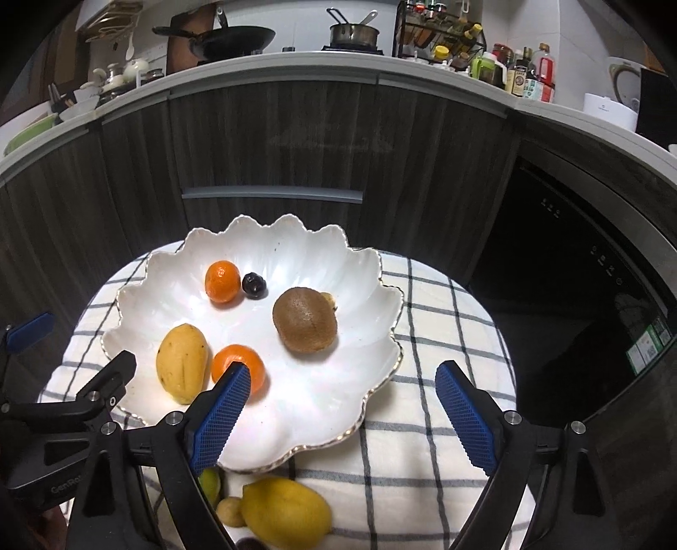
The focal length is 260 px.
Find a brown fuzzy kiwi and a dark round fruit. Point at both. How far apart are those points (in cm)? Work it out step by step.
Brown fuzzy kiwi: at (304, 317), depth: about 22.4 cm
Dark round fruit: at (252, 283), depth: about 28.4 cm
Gap in the image plane: about 7.6 cm
Depth gap = 28.4 - 22.4 = 6.0 cm
Distance = sqrt(gap in the image plane^2 + depth gap^2) = sqrt(7.6^2 + 6.0^2) = 9.7 cm
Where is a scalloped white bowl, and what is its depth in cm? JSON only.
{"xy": [313, 400], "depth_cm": 21.2}
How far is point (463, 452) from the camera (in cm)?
18.5
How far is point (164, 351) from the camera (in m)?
0.189
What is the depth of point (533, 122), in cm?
41.6
